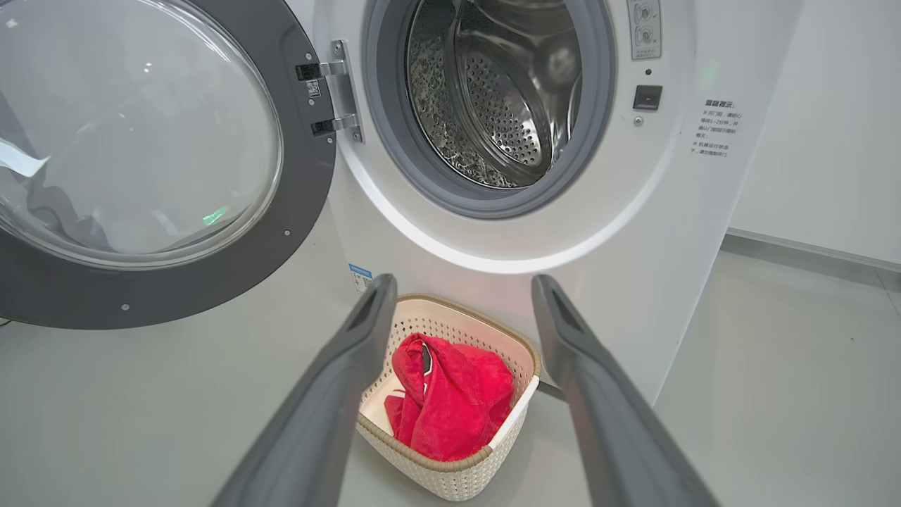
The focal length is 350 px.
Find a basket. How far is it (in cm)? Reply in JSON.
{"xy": [451, 479], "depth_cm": 36.8}
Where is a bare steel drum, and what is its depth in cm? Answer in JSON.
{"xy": [493, 91], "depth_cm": 72.6}
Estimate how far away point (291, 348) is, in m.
0.691
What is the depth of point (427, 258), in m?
0.545
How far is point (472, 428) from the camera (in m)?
0.417
